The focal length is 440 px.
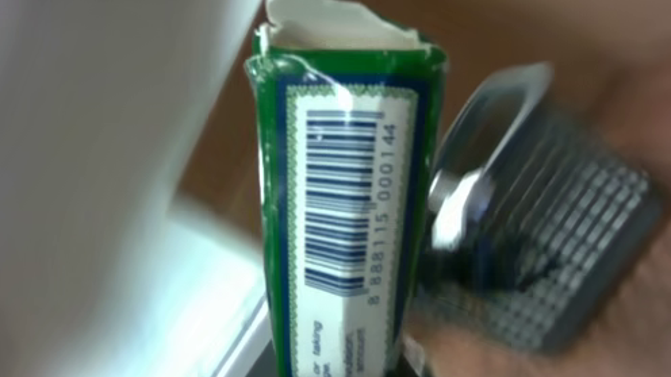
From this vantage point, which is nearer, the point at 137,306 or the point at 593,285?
the point at 593,285

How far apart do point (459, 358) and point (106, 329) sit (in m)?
2.569

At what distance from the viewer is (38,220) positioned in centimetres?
265.5

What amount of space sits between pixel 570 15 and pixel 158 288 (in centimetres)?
260.6

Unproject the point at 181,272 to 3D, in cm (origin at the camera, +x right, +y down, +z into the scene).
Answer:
(-94.5, 51.7, 269.0)

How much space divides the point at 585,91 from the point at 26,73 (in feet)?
9.102

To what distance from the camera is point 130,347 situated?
109.61 inches

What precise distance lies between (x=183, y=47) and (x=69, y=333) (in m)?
1.952

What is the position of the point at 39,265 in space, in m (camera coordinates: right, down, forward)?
(-1.853, 0.484, 2.717)

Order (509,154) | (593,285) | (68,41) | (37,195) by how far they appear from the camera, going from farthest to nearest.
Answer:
(37,195), (68,41), (593,285), (509,154)

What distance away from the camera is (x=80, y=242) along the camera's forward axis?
8.812 feet

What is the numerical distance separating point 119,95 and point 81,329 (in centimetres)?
151.6

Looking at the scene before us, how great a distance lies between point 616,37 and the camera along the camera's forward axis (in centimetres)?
84.2

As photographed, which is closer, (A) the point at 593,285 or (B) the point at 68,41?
(A) the point at 593,285

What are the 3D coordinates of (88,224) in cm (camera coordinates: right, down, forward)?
(-151.1, 22.4, 266.5)

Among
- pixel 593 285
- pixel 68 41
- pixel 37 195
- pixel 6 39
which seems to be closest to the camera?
pixel 593 285

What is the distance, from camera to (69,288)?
8.994 ft

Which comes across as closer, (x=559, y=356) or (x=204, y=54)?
(x=559, y=356)

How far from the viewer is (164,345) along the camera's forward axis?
9.085 ft

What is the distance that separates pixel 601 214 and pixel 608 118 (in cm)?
36.2

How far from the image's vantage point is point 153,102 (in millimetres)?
2524

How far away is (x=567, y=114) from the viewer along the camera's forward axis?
2.005 feet

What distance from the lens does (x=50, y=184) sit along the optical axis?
260.9 cm
